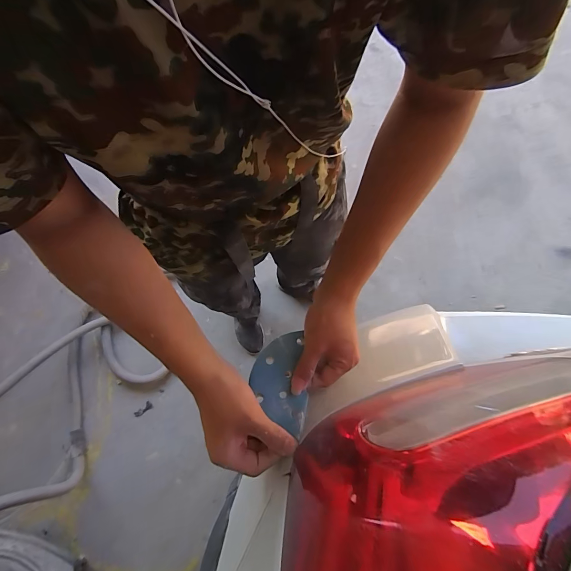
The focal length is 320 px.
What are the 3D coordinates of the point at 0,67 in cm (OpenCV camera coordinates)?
(-14.9, -11.4, 16.2)

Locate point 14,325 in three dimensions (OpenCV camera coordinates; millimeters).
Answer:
(-1014, 148, 1191)

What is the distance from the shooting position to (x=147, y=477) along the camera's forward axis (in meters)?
1.033

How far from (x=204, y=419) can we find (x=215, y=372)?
0.052 meters

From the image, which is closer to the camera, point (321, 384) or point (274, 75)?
point (274, 75)

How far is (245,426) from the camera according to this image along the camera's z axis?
33.5cm

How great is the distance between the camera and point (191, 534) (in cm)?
95.8

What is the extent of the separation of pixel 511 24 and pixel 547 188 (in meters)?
1.602

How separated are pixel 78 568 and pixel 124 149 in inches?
48.00

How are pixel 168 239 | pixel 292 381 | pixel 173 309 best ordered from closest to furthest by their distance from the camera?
pixel 173 309
pixel 292 381
pixel 168 239

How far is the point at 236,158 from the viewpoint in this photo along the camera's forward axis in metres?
0.298

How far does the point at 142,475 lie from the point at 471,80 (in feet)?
4.085

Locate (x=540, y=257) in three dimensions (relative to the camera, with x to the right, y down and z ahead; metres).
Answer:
(1.056, -0.119, 1.374)

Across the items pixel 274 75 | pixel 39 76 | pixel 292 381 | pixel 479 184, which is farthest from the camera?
pixel 479 184

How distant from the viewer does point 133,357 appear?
1152 millimetres

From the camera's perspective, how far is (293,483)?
1.043 ft

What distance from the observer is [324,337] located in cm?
37.4

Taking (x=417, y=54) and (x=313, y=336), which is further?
(x=313, y=336)

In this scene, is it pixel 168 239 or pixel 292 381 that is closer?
pixel 292 381

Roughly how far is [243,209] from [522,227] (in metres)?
1.492

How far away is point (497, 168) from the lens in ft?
5.102

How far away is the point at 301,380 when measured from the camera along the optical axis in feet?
1.270

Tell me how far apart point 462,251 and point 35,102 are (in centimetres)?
150.9
